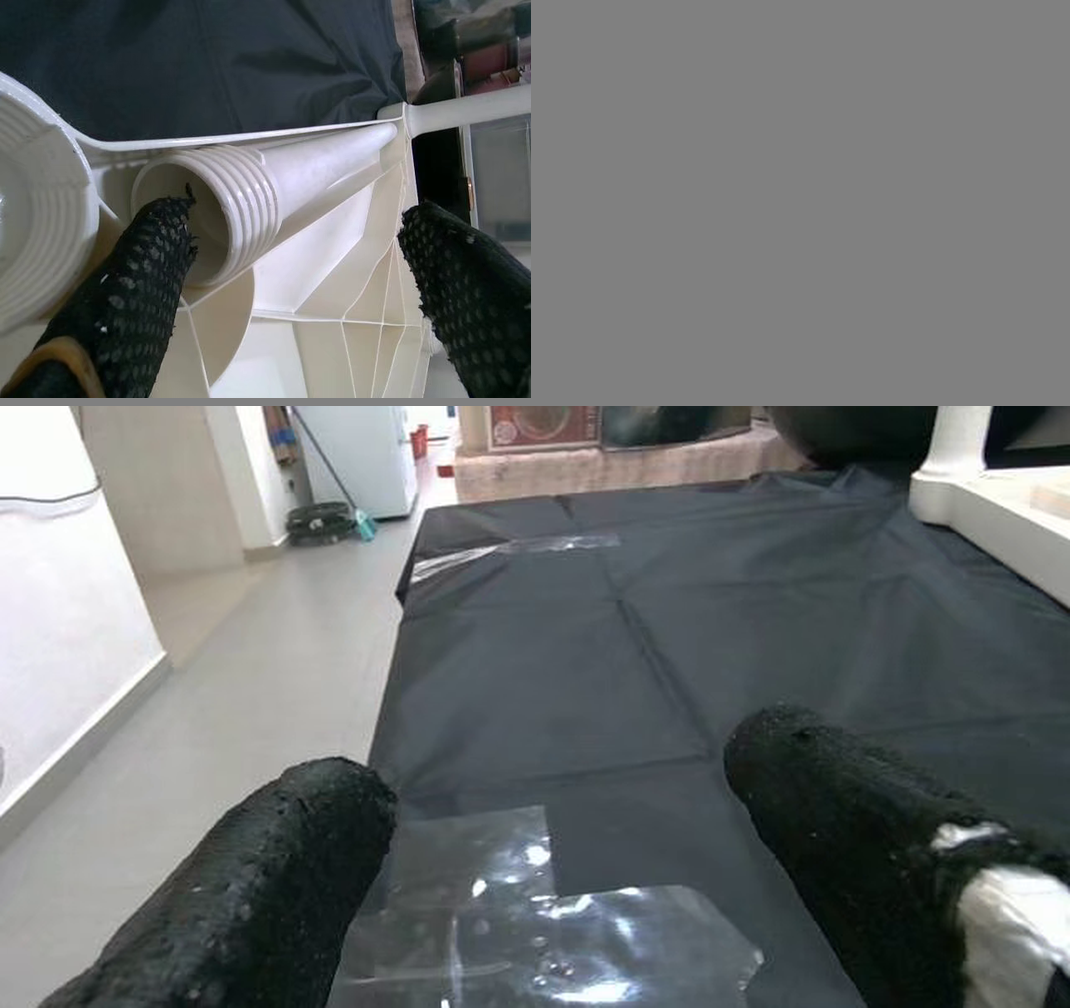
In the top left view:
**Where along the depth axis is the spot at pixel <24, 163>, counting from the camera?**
6.8 centimeters

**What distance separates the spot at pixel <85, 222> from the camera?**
7.4 centimeters

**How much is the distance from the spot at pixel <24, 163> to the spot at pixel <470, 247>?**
9.7 centimeters

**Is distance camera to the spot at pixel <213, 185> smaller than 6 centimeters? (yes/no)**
No

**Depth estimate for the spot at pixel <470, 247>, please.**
7.4 centimeters

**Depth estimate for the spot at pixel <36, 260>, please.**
7.3 centimeters

